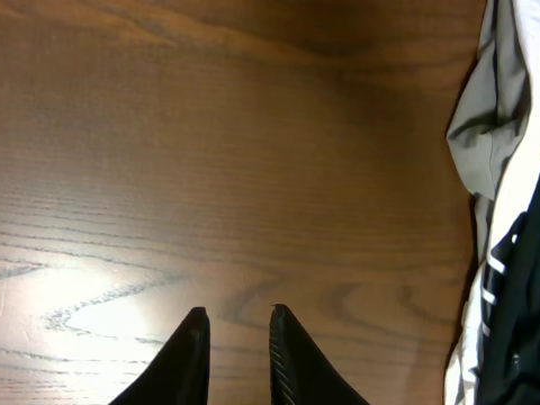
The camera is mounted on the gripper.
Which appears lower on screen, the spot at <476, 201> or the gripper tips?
The gripper tips.
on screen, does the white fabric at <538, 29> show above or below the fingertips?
Above.
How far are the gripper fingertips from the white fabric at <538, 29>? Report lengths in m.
Approx. 0.354 metres.
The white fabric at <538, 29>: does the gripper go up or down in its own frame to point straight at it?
Up.
